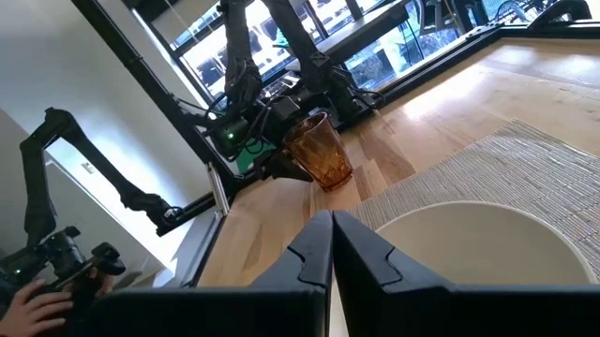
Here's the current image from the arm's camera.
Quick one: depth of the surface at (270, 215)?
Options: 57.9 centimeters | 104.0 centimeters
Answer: 57.9 centimeters
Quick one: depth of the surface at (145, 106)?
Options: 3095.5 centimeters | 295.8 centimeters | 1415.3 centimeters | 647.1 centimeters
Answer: 295.8 centimeters
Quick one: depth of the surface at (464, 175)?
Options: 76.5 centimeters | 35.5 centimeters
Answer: 35.5 centimeters
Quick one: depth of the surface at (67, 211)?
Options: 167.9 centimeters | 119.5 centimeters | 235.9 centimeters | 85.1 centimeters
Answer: 235.9 centimeters
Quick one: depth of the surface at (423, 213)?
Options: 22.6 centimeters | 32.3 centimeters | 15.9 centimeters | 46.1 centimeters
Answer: 22.6 centimeters
